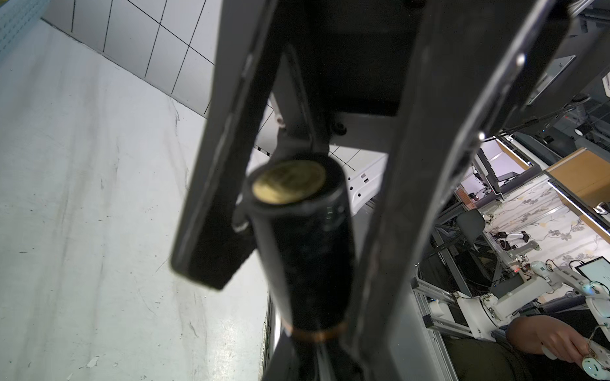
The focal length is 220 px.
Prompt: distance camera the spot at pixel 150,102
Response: It's 468 mm away.

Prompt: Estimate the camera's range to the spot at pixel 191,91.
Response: Somewhere near 569 mm.

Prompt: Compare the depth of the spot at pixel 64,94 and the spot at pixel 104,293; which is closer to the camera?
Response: The closer one is the spot at pixel 104,293.

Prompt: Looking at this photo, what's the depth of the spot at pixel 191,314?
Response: It's roughly 300 mm from the lens.

